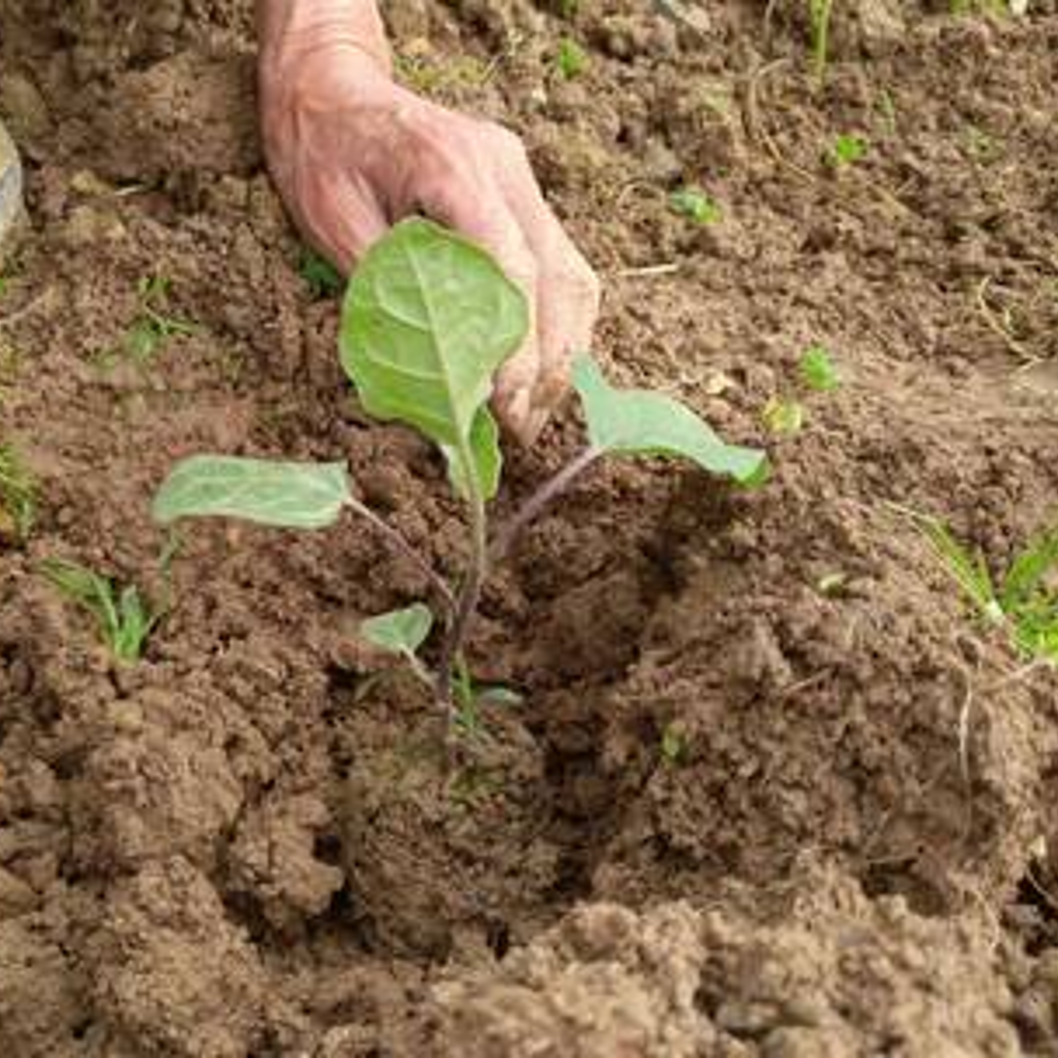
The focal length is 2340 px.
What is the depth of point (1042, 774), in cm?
62.0
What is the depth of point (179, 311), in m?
0.798
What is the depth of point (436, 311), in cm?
62.0
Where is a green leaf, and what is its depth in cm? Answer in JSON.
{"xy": [429, 332], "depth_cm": 62.2}
